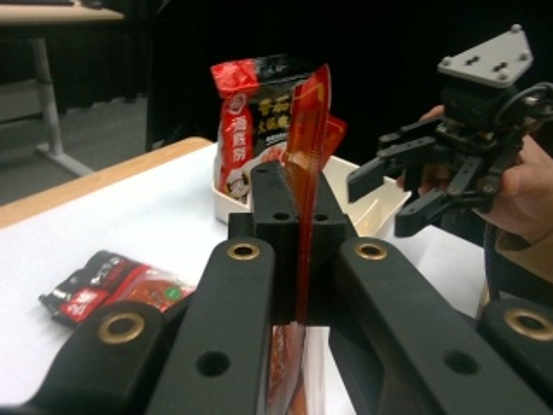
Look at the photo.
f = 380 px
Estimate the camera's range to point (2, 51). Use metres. 1.732 m
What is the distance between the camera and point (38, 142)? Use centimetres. 190.6 cm
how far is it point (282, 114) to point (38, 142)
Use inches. 75.1 in
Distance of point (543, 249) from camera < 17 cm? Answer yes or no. No
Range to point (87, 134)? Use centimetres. 206.3 cm
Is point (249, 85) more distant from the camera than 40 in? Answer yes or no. No
